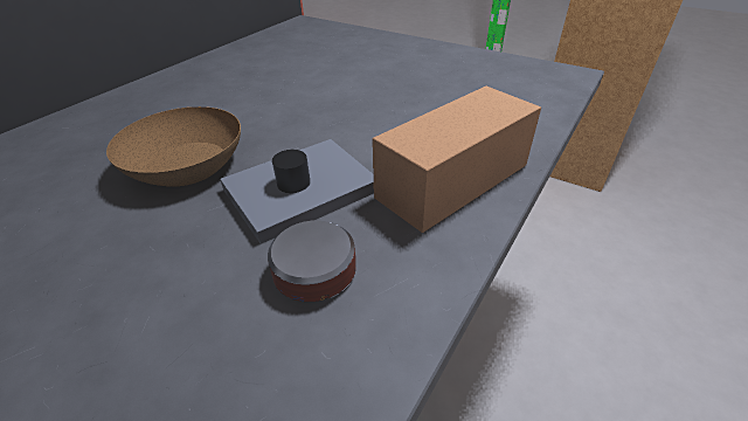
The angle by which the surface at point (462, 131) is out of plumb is 90 degrees.
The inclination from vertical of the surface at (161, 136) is 41 degrees.
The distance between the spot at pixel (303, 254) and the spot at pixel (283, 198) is 11 cm.
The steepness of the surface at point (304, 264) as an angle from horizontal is 0 degrees.
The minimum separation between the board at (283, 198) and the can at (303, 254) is 3 cm.
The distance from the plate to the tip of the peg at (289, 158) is 4 cm.
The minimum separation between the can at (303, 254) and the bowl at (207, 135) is 16 cm.
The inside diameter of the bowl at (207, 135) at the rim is 16 cm.
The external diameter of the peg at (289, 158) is 4 cm.
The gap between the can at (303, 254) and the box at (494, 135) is 8 cm.
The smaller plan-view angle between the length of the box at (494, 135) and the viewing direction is 51 degrees.
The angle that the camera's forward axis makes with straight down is 49 degrees.
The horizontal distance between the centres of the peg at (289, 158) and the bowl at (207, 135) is 18 cm.
